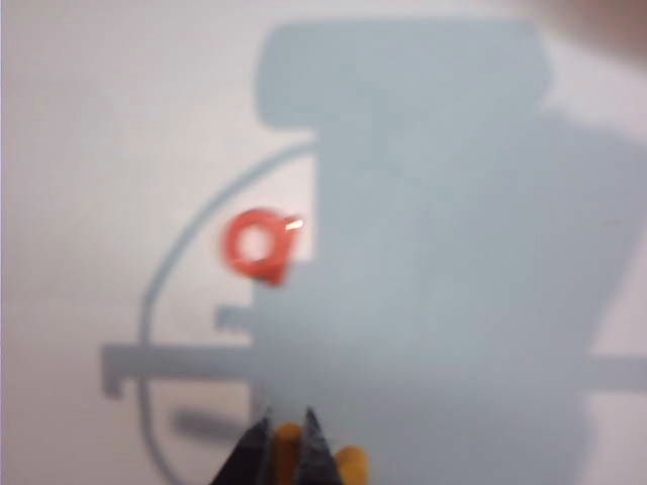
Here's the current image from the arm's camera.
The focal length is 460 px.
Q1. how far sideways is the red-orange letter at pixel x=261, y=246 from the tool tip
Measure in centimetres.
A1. left: 1.3

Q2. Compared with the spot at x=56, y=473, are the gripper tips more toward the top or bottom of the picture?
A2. top

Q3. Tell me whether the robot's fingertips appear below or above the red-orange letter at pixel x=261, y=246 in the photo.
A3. below

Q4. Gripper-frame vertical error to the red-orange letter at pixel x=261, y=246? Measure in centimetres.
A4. up: 0.6

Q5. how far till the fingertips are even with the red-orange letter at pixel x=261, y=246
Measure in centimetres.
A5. 5.8

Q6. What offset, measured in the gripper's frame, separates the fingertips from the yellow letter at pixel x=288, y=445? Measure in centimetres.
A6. right: 0.0 / down: 0.6 / back: 0.1

